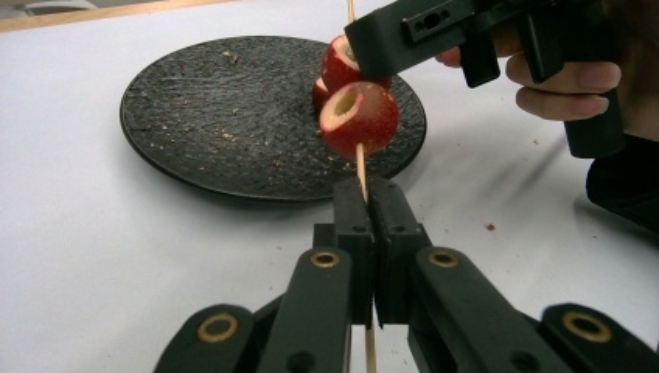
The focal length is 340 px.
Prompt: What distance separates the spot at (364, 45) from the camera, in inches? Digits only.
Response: 5.1

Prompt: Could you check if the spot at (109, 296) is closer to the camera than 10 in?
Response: yep

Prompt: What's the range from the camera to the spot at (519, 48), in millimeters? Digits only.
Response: 179

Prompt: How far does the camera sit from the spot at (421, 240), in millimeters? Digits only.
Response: 78

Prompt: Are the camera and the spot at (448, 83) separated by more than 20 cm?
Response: yep

